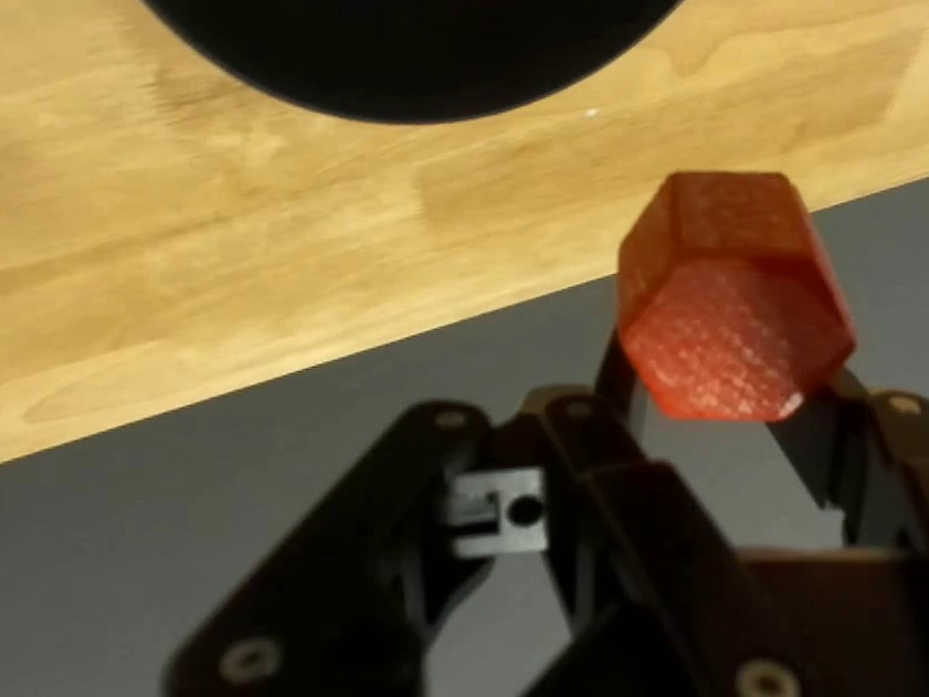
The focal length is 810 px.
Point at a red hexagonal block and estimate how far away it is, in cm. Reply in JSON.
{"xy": [736, 327], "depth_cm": 13.3}
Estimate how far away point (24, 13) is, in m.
0.253
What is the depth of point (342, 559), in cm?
9.1
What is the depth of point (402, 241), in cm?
41.0
